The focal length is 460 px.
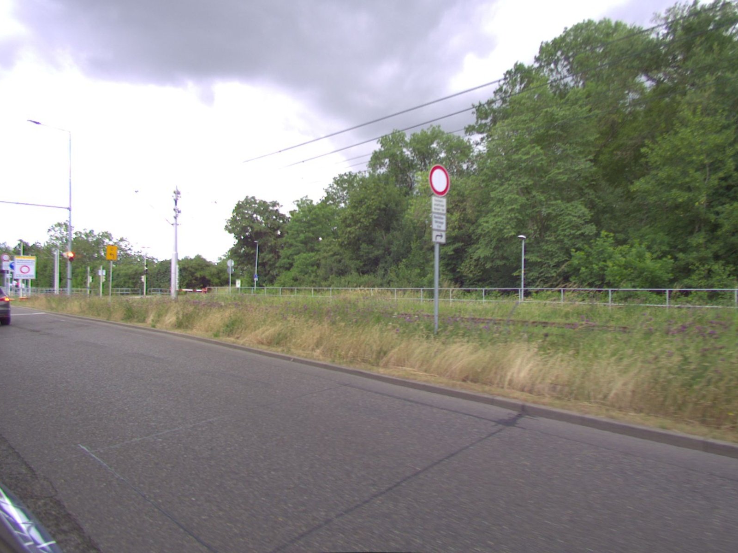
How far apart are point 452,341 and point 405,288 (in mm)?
24960

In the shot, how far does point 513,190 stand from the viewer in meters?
25.4

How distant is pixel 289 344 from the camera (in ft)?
31.0

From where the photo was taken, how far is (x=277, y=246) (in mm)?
48811

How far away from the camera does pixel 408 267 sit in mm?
39478

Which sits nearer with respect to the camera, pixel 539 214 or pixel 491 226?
pixel 491 226

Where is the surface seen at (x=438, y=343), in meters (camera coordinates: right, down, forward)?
(1.10, 1.03, 7.26)

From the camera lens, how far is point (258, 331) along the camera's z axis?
36.3 ft

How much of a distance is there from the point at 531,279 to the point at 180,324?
20.0 m

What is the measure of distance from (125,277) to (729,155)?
67.5 m

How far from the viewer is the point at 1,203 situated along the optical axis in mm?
25494

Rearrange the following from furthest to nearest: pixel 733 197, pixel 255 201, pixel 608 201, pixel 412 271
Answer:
pixel 255 201 > pixel 412 271 > pixel 608 201 > pixel 733 197

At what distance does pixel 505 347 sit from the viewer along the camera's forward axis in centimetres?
721

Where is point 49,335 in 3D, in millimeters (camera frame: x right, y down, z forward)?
(-9174, 1639, 13304)

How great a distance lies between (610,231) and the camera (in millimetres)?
26411

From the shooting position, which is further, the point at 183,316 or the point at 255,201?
the point at 255,201

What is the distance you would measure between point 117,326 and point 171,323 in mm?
2355

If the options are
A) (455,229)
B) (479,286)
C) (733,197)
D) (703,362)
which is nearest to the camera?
(703,362)

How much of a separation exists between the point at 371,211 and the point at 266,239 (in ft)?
49.5

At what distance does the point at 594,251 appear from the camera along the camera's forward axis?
22.7m

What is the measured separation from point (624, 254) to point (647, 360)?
787 inches

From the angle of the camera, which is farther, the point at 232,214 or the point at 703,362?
the point at 232,214

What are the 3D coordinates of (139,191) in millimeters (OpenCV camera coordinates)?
(-14391, -5182, 28992)
